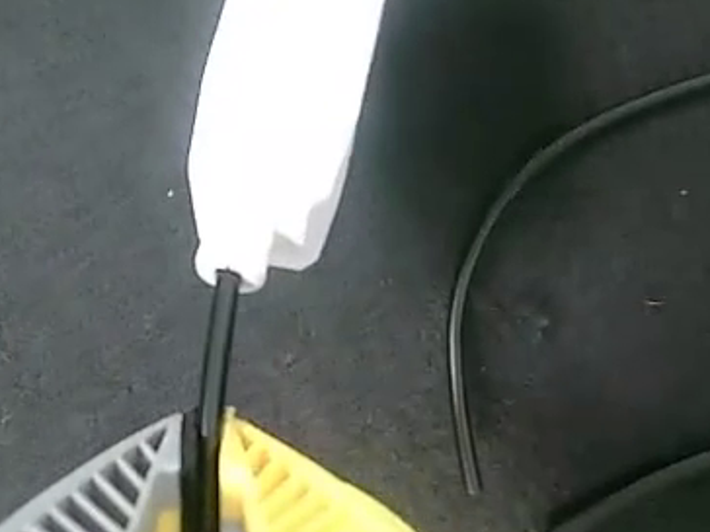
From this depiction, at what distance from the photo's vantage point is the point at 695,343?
17.3 centimetres

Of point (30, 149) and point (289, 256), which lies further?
point (30, 149)

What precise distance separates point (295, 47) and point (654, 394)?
101 mm

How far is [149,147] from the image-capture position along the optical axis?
6.78 inches

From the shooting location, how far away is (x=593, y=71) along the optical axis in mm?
169

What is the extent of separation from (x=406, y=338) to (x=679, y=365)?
0.050 metres

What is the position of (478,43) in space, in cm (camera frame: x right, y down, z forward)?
(2.2, -4.1, 16.9)

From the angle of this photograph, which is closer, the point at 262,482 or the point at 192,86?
the point at 262,482

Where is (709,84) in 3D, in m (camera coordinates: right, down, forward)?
(0.062, -0.032, 0.169)

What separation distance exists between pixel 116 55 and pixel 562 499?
12.2cm

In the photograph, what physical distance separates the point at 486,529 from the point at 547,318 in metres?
0.043

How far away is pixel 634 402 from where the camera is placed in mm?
174

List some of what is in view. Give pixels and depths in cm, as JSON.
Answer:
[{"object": "white socket block", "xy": [291, 80], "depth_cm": 11.4}]

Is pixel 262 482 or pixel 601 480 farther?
pixel 601 480

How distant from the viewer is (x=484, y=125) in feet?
0.559

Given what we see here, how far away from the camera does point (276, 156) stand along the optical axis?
11.3 centimetres

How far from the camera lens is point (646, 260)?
0.172 meters

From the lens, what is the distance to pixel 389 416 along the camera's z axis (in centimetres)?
17.6
